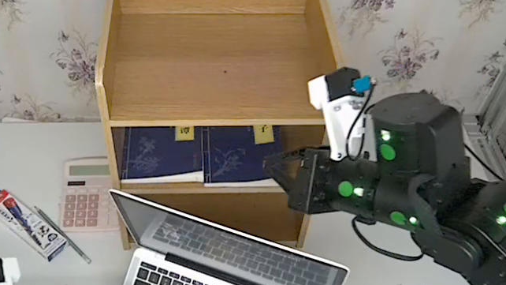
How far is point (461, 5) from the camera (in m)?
1.083
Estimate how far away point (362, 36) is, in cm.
113.2
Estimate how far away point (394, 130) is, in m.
0.477
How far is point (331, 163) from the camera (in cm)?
57.7
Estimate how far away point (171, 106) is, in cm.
80.1
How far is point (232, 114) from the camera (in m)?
0.792
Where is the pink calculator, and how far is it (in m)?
(90, 202), 1.069 m
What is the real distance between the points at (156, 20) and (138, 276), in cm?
40.8
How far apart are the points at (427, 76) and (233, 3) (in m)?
0.505
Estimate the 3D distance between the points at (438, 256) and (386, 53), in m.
0.778
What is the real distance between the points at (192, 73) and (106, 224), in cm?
34.9
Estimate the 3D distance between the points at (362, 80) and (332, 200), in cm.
12.3
